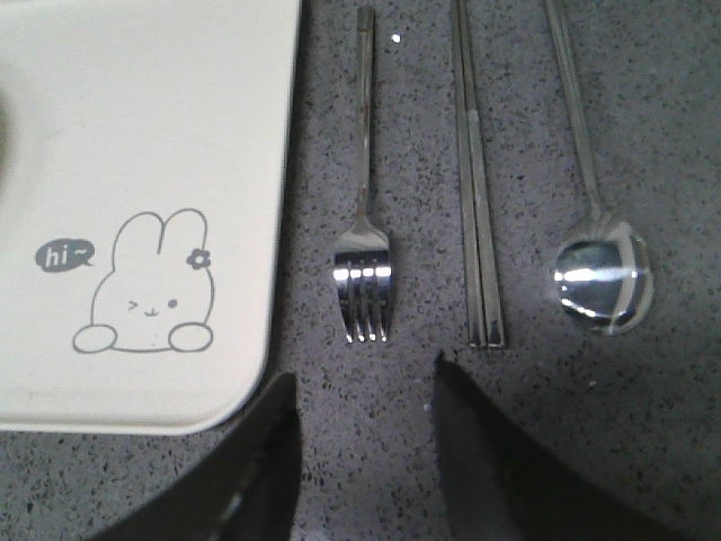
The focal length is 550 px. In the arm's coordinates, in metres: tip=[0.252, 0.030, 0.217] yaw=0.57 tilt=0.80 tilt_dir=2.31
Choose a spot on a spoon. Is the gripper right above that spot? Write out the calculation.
Spoon: at (602, 273)
Spot straight below the gripper: (420, 454)
Error right in the image ≈ 0.077 m
Error up in the image ≈ 0.067 m
Image right, in the arm's axes = (cos(yaw), sin(yaw)) = (cos(0.57), sin(0.57)) = (0.842, 0.540)
Image up, in the arm's axes = (-sin(yaw), cos(yaw)) = (-0.540, 0.842)
Move = error right × image right + error up × image up = 0.077 × (0.842, 0.540) + 0.067 × (-0.540, 0.842) = (0.029, 0.098) m
Goal = tip + move = (0.252, 0.030) + (0.029, 0.098) = (0.281, 0.128) m
Length of the move = √(0.029² + 0.098²) = 0.102 m
Lined up (within 0.02 m)? 0.102 ≥ 0.02, so no
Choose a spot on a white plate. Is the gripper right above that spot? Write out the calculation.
White plate: at (147, 107)
Spot straight below the gripper: (420, 454)
Error right in the image ≈ -0.134 m
Error up in the image ≈ 0.181 m
Image right, in the arm's axes = (cos(yaw), sin(yaw)) = (cos(0.57), sin(0.57)) = (0.842, 0.540)
Image up, in the arm's axes = (-sin(yaw), cos(yaw)) = (-0.540, 0.842)
Move = error right × image right + error up × image up = -0.134 × (0.842, 0.540) + 0.181 × (-0.540, 0.842) = (-0.211, 0.080) m
Goal = tip + move = (0.252, 0.030) + (-0.211, 0.080) = (0.041, 0.110) m
Length of the move = √((-0.211)² + 0.080²) = 0.226 m
Lined up (within 0.02 m)? 0.226 ≥ 0.02, so no
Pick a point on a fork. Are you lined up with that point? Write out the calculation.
Fork: at (362, 259)
Spot straight below the gripper: (420, 454)
Error right in the image ≈ -0.019 m
Error up in the image ≈ 0.078 m
Image right, in the arm's axes = (cos(yaw), sin(yaw)) = (cos(0.57), sin(0.57)) = (0.842, 0.540)
Image up, in the arm's axes = (-sin(yaw), cos(yaw)) = (-0.540, 0.842)
Move = error right × image right + error up × image up = -0.019 × (0.842, 0.540) + 0.078 × (-0.540, 0.842) = (-0.058, 0.055) m
Goal = tip + move = (0.252, 0.030) + (-0.058, 0.055) = (0.194, 0.085) m
Length of the move = √((-0.058)² + 0.055²) = 0.080 m
Lined up (within 0.02 m)? 0.080 ≥ 0.02, so no
